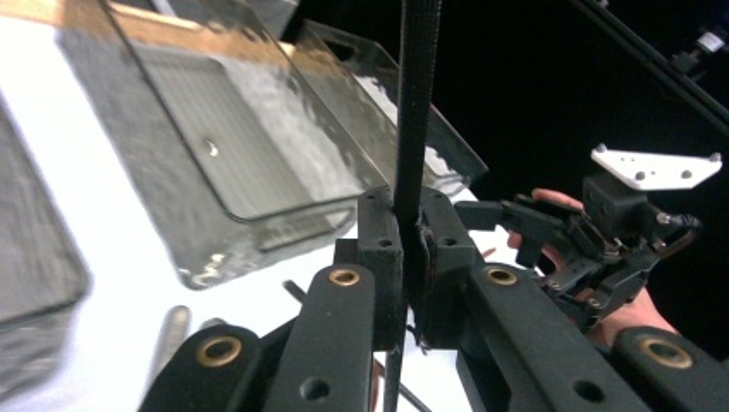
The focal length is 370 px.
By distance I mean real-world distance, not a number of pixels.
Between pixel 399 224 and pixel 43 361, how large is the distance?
0.532 feet

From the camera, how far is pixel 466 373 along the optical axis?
76mm

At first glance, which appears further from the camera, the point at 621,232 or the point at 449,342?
the point at 621,232

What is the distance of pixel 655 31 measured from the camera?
94.6cm

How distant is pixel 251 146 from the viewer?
1.178ft

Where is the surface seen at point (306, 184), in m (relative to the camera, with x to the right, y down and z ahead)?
(-0.057, -0.022, 0.367)

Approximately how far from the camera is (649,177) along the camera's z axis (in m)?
0.248

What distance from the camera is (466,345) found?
8.0 centimetres

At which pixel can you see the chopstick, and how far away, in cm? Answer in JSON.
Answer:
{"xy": [413, 129], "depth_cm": 7.8}

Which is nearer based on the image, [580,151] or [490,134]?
[580,151]

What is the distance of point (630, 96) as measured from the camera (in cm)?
96.6

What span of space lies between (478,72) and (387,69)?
0.724 m

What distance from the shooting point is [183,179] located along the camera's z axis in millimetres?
214

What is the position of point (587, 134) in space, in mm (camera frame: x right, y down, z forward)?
(613, -199, 1023)

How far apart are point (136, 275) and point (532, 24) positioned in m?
1.185

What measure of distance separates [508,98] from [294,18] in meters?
0.905

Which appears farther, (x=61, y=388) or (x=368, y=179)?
(x=368, y=179)

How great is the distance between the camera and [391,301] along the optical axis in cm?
7.8
